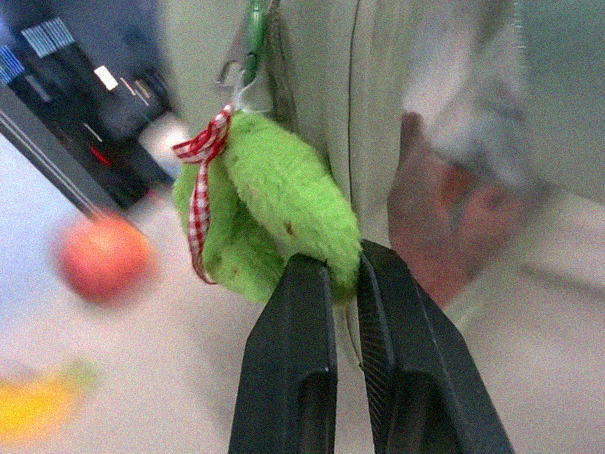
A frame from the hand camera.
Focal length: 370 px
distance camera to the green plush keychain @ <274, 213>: 8.6 cm
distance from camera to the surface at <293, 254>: 8.6 cm
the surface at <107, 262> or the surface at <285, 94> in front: the surface at <285, 94>
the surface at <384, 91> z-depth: 8.8 cm
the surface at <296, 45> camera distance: 9.1 cm
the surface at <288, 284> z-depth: 7.3 cm
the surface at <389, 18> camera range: 7.9 cm
